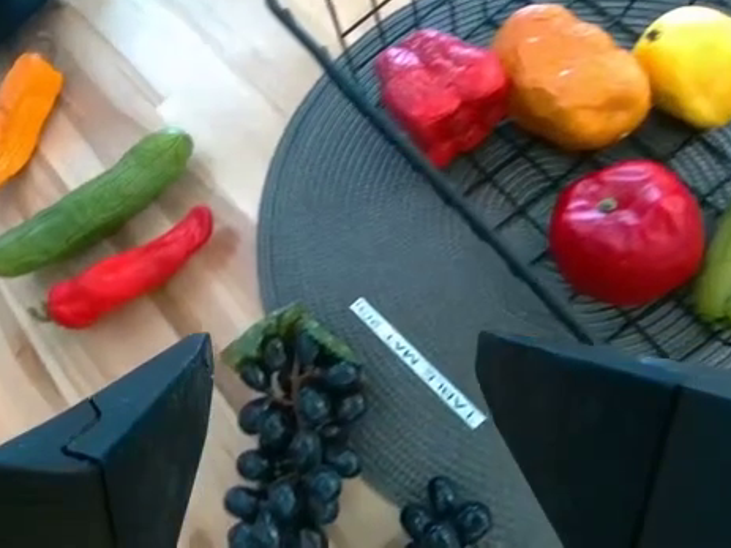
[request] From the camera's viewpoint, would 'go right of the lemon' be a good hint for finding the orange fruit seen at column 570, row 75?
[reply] No.
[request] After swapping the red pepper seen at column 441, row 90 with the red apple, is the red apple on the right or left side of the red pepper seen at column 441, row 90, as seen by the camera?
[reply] Left.
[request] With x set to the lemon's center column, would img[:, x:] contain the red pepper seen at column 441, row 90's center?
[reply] No.
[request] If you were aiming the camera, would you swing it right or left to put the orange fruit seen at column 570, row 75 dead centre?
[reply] Right.
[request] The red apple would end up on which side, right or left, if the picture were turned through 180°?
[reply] Left.
